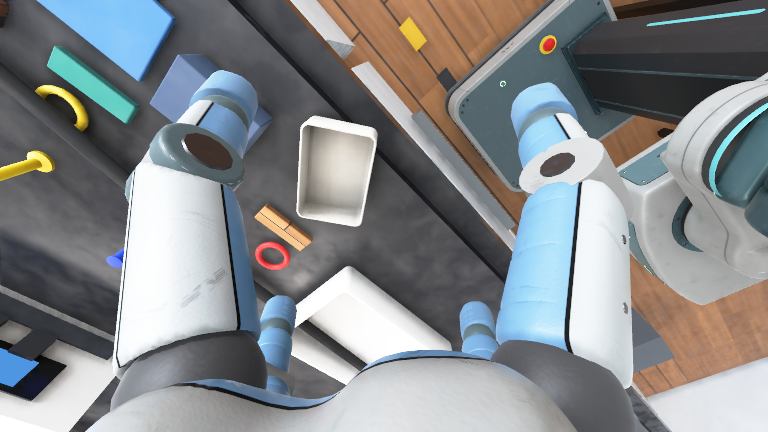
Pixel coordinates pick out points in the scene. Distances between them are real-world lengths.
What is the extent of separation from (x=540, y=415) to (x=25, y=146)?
625 mm

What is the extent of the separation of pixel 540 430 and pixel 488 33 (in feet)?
4.15

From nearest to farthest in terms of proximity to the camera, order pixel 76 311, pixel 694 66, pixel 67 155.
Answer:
pixel 67 155 → pixel 694 66 → pixel 76 311

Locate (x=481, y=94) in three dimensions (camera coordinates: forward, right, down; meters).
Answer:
(0.892, 0.316, -0.393)

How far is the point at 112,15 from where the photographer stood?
29.5cm

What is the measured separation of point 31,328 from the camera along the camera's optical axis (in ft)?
1.65

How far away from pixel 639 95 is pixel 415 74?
2.294ft

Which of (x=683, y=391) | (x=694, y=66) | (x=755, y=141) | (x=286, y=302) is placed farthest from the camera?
(x=683, y=391)

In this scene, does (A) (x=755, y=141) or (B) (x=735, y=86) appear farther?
(B) (x=735, y=86)

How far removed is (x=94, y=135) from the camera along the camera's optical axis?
368 mm

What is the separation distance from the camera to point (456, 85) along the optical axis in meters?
1.01

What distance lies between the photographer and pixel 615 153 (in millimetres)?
1244

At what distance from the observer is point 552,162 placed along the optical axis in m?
0.07

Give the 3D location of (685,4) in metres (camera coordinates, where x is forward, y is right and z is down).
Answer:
(0.732, 0.801, -0.562)

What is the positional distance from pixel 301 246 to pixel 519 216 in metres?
1.27

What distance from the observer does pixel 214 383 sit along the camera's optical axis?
0.133 feet

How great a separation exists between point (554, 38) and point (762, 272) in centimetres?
75.5

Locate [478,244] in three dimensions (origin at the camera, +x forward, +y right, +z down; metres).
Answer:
(0.493, 0.169, 0.051)

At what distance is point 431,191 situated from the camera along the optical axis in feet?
1.45

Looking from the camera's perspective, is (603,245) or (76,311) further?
(76,311)

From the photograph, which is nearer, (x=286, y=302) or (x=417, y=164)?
(x=286, y=302)

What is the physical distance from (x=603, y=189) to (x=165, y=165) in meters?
0.10

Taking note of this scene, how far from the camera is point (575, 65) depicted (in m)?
0.83
